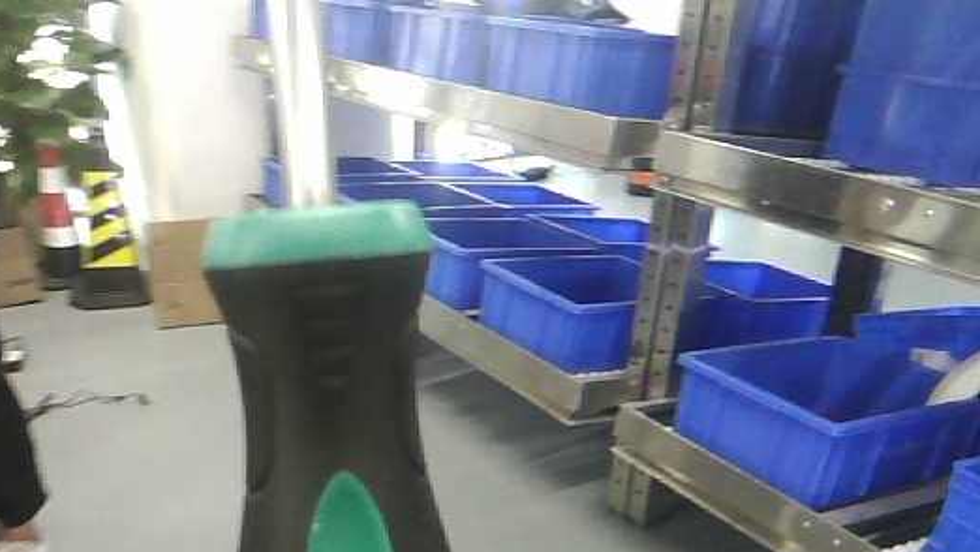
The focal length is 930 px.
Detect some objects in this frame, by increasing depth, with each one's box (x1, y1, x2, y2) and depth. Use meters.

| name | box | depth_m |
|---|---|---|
| blue plastic bin | [676, 338, 980, 509] | 1.463 |
| blue plastic bin | [826, 68, 980, 186] | 1.562 |
| blue plastic bin | [481, 255, 640, 372] | 1.920 |
| blue plastic bin | [389, 6, 488, 86] | 2.105 |
| blue plastic bin | [678, 261, 832, 351] | 2.114 |
| blue plastic bin | [426, 218, 597, 310] | 2.527 |
| black yellow traffic cone | [71, 130, 150, 310] | 3.316 |

